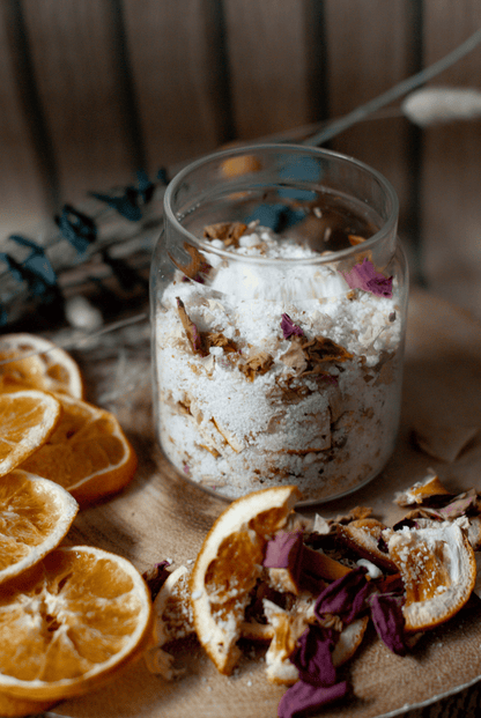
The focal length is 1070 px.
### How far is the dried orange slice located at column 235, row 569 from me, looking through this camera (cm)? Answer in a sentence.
The camera is separated from the dried orange slice located at column 235, row 569 by 34.0 centimetres.

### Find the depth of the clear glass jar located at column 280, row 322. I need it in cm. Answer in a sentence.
The image puts the clear glass jar located at column 280, row 322 at a depth of 35.3 centimetres.

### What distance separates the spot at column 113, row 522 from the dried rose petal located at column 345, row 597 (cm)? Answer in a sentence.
Measured in 3D, the distance from the spot at column 113, row 522 to the dried rose petal located at column 345, row 597 is 9.2 centimetres.

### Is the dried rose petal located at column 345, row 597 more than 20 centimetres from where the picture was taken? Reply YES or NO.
YES

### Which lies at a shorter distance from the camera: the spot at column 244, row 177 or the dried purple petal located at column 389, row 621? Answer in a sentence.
Between the spot at column 244, row 177 and the dried purple petal located at column 389, row 621, the lens is nearest to the dried purple petal located at column 389, row 621.

